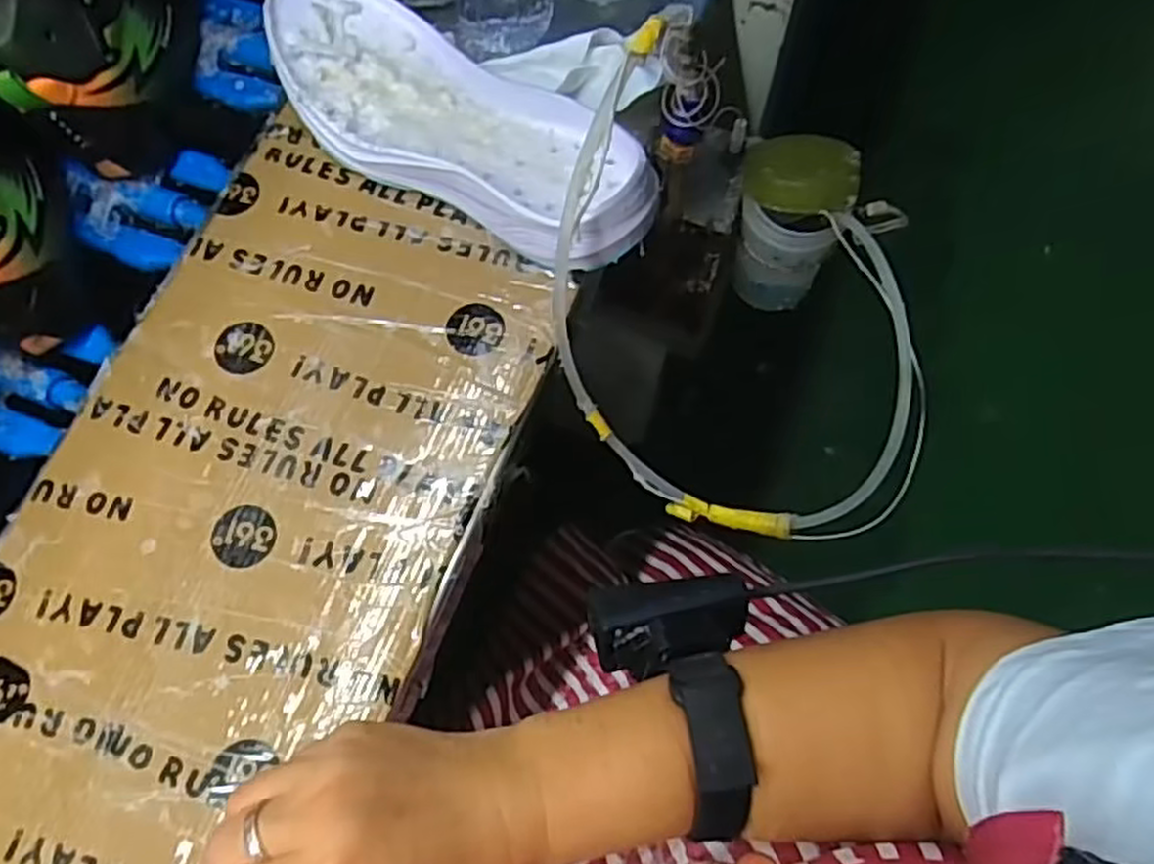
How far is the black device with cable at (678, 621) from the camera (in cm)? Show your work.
Endpoints: (590, 630), (748, 613)
Physical span ≈ 7.0 cm
Apparent span = sqrt((748 - 590)^2 + (630 - 613)^2) = 159 px
Focal length ≈ 770 px
Depth = focal length * physical span / apparent span = 770 * 7.0 / 159 = 33.9 cm
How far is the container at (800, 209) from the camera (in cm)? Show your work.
Endpoints: (805, 133), (789, 310)
Physical span ≈ 13.2 cm
Apparent span = sqrt((805 - 789)^2 + (310 - 133)^2) = 178 px
Depth = focal length * physical span / apparent span = 770 * 13.2 / 178 = 57.1 cm
